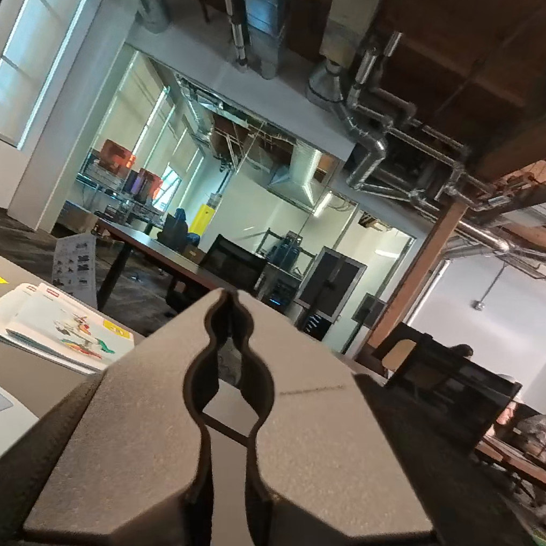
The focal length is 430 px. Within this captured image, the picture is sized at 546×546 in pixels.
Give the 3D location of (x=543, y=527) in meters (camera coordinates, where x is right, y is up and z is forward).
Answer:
(2.790, -2.719, 4.451)

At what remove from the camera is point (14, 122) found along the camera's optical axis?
4.681 metres

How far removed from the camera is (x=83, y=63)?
5124 mm

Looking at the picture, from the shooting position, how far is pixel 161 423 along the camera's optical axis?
78 mm

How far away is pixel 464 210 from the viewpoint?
5.087m

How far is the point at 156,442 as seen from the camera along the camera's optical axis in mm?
74

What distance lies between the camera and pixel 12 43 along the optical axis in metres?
4.259

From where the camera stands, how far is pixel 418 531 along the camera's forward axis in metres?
0.062

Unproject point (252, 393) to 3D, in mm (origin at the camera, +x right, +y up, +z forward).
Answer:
(-6, -31, 103)

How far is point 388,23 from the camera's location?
12.957 feet

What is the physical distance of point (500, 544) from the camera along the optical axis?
0.200 ft
